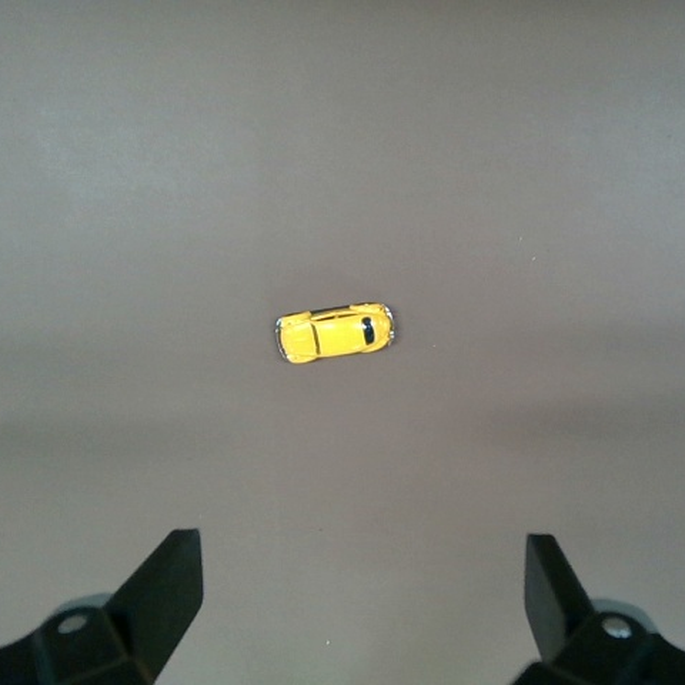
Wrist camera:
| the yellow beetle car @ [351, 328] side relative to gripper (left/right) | left |
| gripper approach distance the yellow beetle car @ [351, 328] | 0.351 meters |
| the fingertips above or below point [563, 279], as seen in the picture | below |
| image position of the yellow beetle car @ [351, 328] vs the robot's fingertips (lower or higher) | higher |
